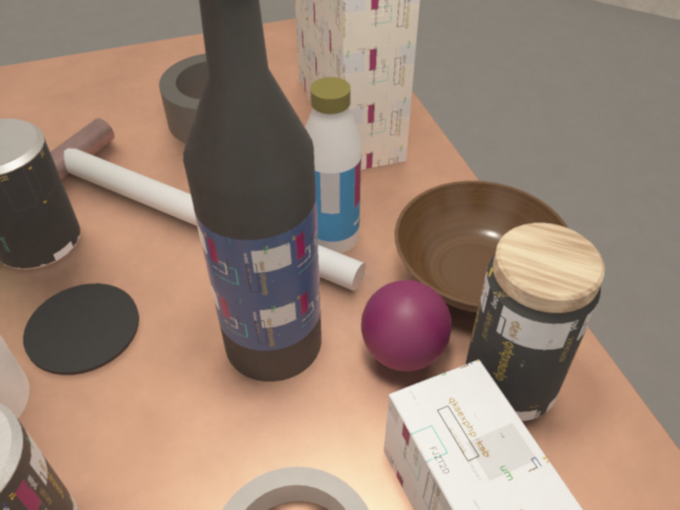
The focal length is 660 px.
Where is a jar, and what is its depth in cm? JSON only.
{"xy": [535, 313], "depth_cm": 38.5}
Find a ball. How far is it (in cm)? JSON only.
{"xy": [405, 325], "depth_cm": 45.5}
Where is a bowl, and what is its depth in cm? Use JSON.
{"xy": [462, 235], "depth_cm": 59.1}
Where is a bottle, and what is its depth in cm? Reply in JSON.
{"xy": [336, 163], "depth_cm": 51.2}
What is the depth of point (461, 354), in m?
0.510
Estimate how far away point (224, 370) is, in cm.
50.1
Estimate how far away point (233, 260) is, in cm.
40.0
